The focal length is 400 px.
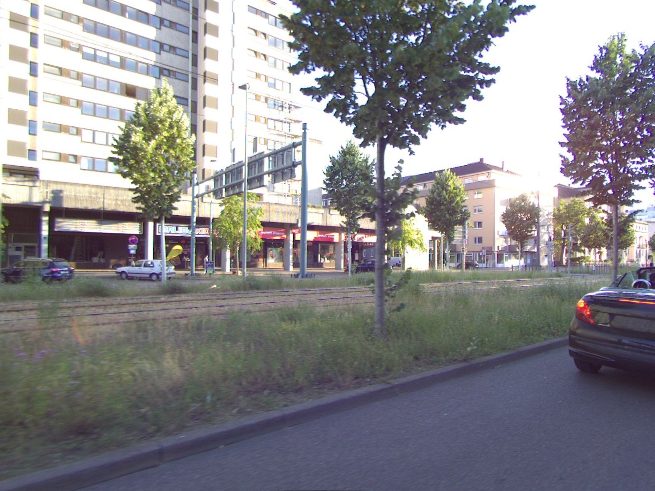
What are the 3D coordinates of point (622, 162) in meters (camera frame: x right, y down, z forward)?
(9.37, -2.53, 12.99)

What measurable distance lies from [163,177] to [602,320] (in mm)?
14363

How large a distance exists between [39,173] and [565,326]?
40923 millimetres

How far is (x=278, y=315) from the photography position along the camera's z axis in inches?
307

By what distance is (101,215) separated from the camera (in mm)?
36971

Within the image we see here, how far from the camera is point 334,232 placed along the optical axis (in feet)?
155

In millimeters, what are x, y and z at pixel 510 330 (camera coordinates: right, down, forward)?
(3022, 1355, 6705)

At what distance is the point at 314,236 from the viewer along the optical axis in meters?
45.2

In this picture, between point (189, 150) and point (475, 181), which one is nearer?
point (189, 150)

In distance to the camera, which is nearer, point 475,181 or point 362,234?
point 362,234

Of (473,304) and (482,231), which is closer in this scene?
(473,304)

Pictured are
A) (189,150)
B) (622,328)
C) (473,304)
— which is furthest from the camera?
(189,150)

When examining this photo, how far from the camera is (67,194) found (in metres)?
29.4

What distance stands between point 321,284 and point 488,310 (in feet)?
32.1

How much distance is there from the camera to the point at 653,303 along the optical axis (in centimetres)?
426

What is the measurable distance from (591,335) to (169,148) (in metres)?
13.4

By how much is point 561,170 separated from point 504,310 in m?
7.28

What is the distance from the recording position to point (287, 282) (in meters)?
17.0

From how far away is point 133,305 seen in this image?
9787 mm

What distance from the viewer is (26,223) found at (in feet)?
110

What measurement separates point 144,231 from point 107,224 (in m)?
2.95

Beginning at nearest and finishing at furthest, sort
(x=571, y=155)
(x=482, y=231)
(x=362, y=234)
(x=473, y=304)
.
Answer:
(x=473, y=304), (x=571, y=155), (x=362, y=234), (x=482, y=231)

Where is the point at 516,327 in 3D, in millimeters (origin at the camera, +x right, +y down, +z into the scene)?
(3322, 1393, 7128)
